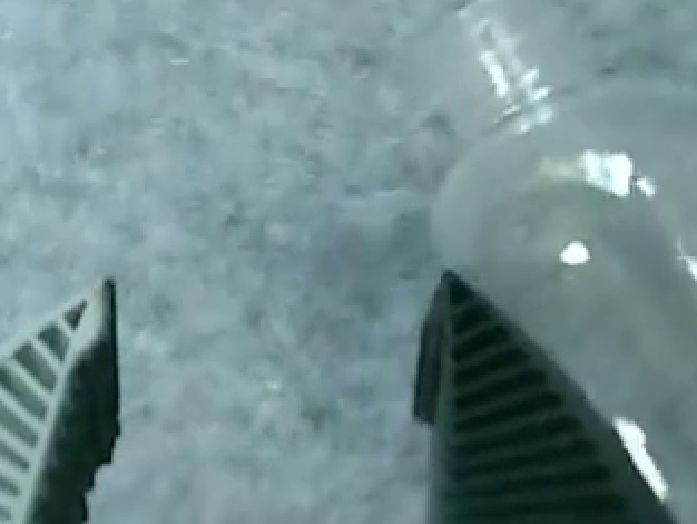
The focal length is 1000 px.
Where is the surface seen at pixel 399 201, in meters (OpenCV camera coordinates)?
(0.009, -0.011, 0.179)

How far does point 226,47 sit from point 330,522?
92 millimetres

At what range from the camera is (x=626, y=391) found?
176 millimetres

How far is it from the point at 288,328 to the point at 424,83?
0.051 meters

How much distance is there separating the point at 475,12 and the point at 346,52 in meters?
0.022

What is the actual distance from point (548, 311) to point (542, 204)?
0.059 feet

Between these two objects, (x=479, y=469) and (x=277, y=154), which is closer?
(x=479, y=469)

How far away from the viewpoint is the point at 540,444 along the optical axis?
0.342 feet

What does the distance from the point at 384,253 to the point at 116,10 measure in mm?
64

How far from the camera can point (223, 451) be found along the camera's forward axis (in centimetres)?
19.4

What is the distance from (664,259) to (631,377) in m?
0.020

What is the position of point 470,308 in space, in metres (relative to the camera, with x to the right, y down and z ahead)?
(0.015, 0.006, 0.127)

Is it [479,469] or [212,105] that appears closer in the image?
[479,469]

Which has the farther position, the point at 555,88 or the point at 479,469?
the point at 555,88

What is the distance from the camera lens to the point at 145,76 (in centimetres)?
17.6

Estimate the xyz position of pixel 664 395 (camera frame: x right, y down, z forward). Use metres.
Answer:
(0.051, 0.022, 0.176)

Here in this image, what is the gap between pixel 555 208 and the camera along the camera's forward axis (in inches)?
6.77

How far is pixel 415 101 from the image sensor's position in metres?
0.173

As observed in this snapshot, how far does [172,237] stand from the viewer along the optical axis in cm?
18.4

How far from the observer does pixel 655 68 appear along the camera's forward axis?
167 mm

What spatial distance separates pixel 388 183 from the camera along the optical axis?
0.584 ft
